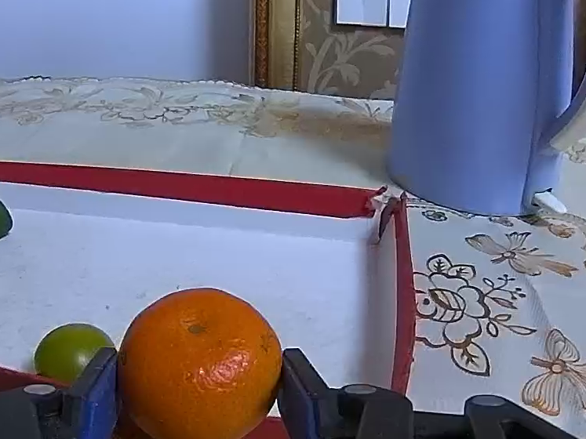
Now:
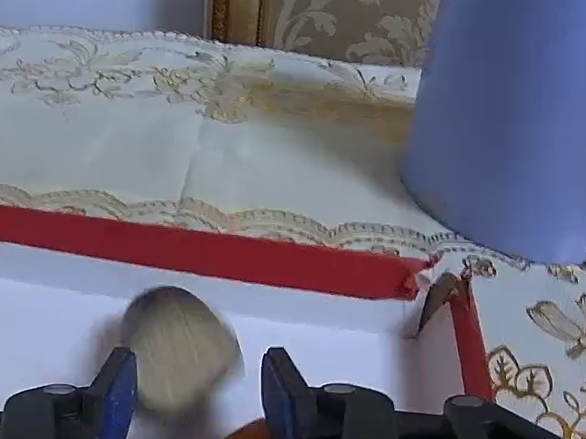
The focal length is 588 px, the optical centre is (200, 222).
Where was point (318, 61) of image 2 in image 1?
[335, 98]
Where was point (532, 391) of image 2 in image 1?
[458, 276]
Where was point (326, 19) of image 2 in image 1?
[351, 70]
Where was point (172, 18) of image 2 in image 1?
[222, 71]
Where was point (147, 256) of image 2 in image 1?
[204, 196]
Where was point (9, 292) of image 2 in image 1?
[113, 223]
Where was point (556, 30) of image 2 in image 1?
[471, 47]
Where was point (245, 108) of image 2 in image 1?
[276, 129]
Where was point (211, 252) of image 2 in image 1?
[243, 190]
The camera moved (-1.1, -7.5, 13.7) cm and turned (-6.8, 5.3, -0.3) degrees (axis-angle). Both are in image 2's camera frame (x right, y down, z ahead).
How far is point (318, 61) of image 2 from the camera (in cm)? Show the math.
In image 1: (335, 98)
Lens distortion: too large to triangulate
Depth by eye ≈ 53.1 cm
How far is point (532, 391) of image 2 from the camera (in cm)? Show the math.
In image 1: (458, 276)
Lens distortion: too large to triangulate
Depth by eye ≈ 20.5 cm
